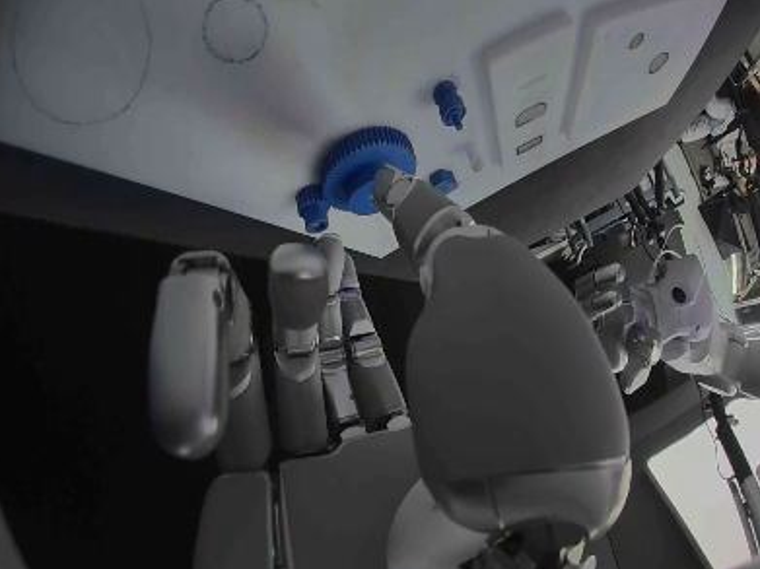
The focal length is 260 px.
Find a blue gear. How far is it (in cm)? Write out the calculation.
Location: (350, 169)
Edge pixels: (331, 202), (400, 133)
Span in pixels = √((400 − 331)² + (202 − 133)²) = 98 px
Real span ≈ 5.3 cm
Distance = focal length × real span / span in pixels = 260 × 5.3 / 98 = 14.1 cm
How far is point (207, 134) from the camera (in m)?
0.087
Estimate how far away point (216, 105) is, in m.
0.080
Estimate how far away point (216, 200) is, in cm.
12.3
